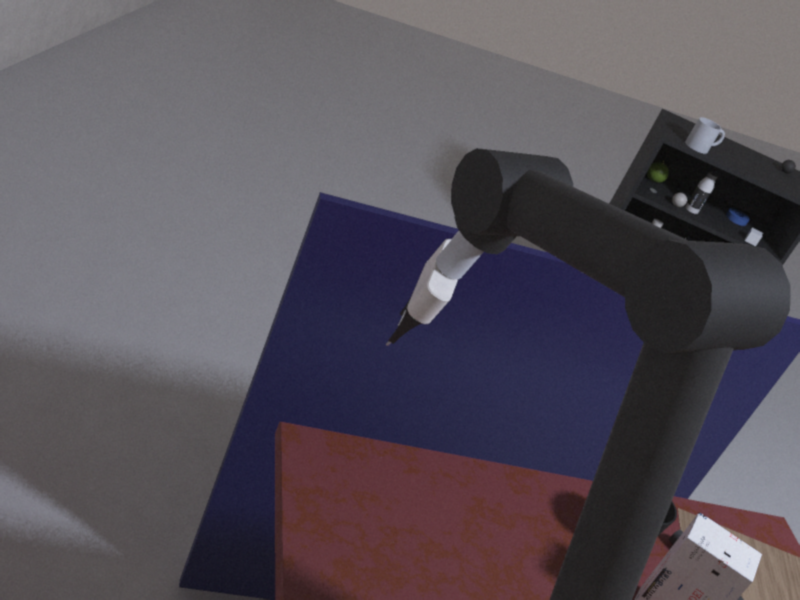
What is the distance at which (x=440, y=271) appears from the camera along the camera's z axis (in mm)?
1264

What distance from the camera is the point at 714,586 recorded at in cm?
124.5

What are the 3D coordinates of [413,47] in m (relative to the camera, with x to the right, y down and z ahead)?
(0.072, -1.356, 5.112)

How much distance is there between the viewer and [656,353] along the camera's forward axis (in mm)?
908

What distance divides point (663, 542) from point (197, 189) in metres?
2.14

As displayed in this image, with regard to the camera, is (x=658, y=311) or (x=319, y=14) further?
(x=319, y=14)

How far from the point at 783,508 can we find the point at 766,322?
89.29 inches

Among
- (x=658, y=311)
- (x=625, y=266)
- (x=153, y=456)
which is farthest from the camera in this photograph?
(x=153, y=456)

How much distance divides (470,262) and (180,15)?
348.1cm

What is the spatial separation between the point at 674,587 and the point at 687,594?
1.8 centimetres

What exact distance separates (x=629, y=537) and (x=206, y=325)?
1.83m

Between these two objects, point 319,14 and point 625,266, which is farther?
point 319,14

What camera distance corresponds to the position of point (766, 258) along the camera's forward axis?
0.90 meters

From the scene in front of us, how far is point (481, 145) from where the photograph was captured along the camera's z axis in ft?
14.29

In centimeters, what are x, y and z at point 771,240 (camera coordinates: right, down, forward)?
(117.0, -18.7, 299.9)

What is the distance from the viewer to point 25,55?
3.45m

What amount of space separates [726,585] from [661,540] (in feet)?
0.80

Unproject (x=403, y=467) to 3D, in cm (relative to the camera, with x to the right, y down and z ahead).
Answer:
(0.5, 24.7, 140.3)

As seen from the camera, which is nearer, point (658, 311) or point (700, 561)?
point (658, 311)

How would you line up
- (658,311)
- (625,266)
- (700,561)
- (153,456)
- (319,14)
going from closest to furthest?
(658,311)
(625,266)
(700,561)
(153,456)
(319,14)

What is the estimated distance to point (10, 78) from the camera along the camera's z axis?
130.44 inches

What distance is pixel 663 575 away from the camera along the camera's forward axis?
1278 mm

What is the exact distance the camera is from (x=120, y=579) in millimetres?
1890
